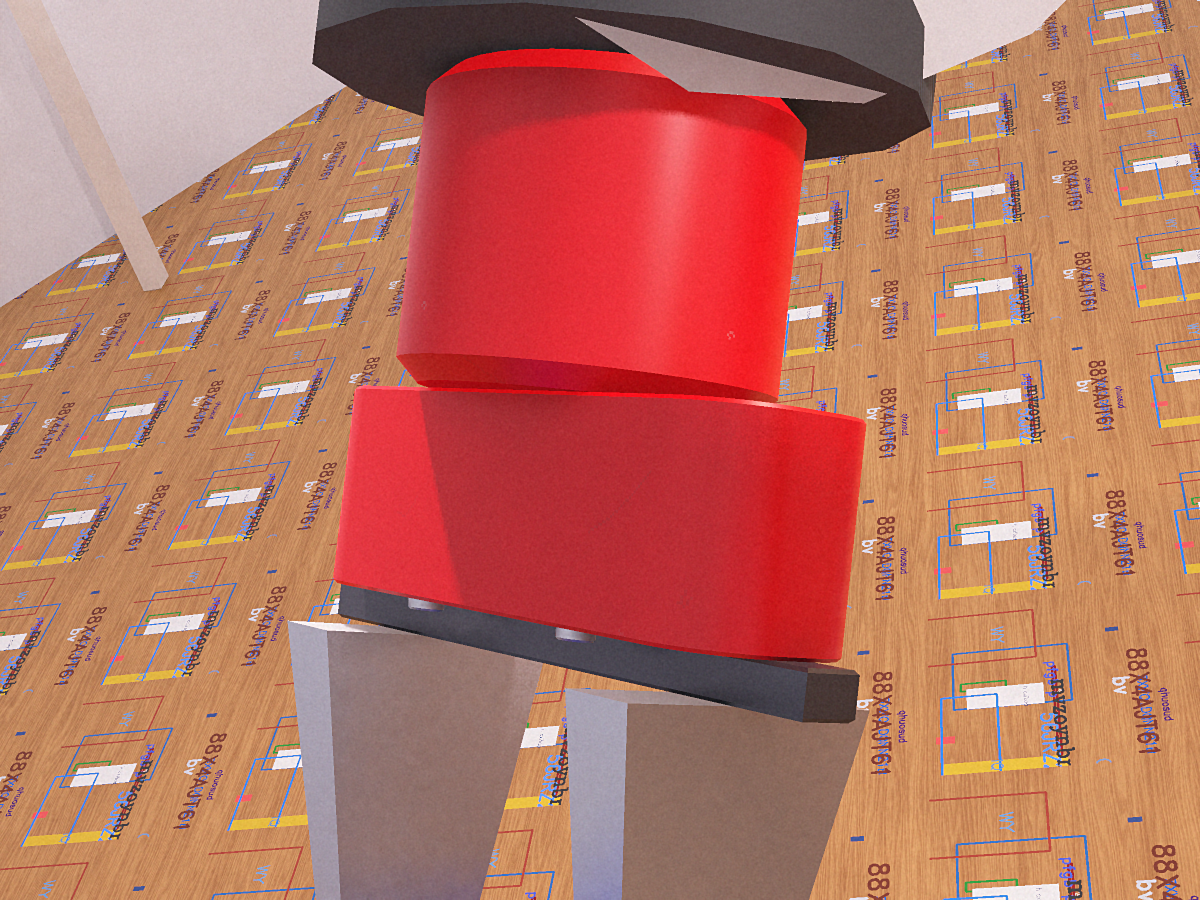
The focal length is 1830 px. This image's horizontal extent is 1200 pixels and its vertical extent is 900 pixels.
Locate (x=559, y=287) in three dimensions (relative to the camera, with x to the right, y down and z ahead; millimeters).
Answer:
(-5, -19, 219)

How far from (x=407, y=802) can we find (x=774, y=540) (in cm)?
8.4

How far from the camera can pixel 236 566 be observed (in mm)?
2537

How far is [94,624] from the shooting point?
8.248ft

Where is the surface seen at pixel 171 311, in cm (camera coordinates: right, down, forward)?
(-75.3, -24.3, 321.6)

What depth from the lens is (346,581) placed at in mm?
261

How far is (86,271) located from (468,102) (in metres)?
3.364

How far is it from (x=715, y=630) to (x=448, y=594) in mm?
49

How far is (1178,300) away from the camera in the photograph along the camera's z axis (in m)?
2.460

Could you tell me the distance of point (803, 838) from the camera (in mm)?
220

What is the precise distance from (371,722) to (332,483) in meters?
2.409

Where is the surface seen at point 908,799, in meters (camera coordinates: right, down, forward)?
(0.318, 0.360, 1.885)

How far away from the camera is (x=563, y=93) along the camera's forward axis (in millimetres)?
221

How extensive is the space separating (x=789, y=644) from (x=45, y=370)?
3116 millimetres

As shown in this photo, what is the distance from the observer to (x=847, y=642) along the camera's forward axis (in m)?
2.096

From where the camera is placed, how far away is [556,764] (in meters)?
2.060

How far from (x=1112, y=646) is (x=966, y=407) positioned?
49.6 cm

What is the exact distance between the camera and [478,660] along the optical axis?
0.269 m

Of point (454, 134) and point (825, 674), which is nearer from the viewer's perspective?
point (825, 674)

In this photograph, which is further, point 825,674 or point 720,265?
point 720,265
